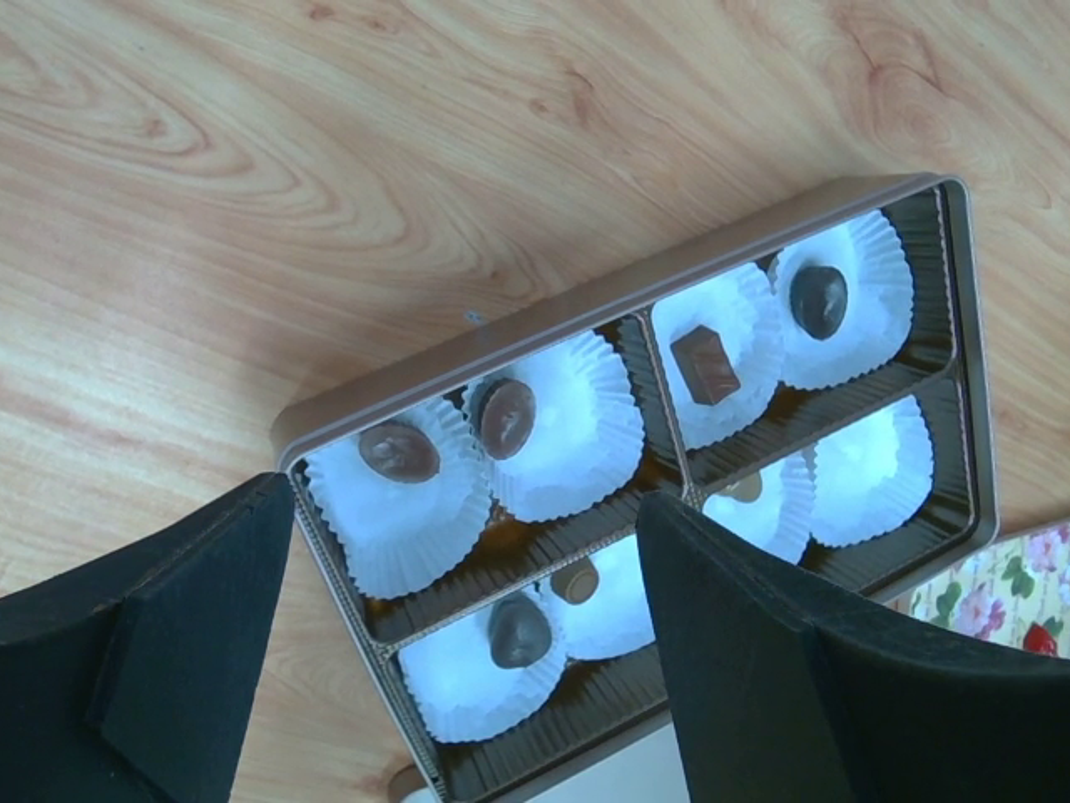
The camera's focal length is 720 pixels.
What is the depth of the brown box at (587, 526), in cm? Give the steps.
Real span ~ 31.9 cm
Endpoints: (350, 627), (981, 360)
Span in pixels = sqrt((981 - 350)**2 + (627 - 360)**2) = 685 px
Depth = focal length * real span / span in pixels = 720 * 31.9 / 685 = 33.5 cm
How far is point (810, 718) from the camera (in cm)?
7.4
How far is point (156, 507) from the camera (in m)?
0.306
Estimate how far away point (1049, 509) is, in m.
0.469
